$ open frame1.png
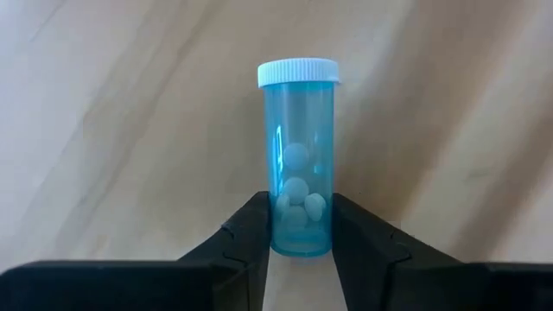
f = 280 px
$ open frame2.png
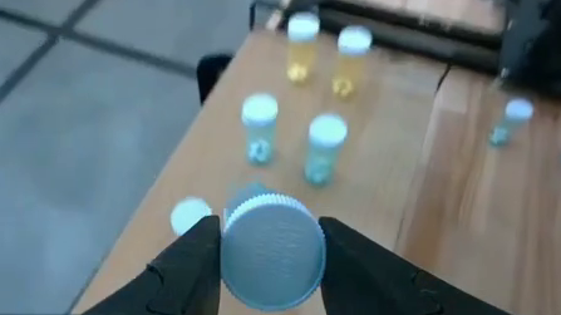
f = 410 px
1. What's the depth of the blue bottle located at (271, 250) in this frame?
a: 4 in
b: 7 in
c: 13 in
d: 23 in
a
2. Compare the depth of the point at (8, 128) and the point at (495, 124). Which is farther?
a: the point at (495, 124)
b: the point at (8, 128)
b
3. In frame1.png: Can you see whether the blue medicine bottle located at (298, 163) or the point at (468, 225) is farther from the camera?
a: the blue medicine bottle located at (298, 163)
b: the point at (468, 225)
b
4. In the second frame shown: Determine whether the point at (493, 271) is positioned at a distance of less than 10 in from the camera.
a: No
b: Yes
a
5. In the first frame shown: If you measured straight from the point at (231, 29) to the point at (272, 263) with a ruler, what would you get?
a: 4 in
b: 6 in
a
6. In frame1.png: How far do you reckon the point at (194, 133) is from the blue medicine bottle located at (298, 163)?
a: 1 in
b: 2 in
b
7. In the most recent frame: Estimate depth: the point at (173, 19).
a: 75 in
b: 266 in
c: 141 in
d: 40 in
a
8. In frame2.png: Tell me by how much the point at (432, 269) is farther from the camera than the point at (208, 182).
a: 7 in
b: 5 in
b
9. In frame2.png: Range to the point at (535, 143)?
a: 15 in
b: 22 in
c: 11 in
b
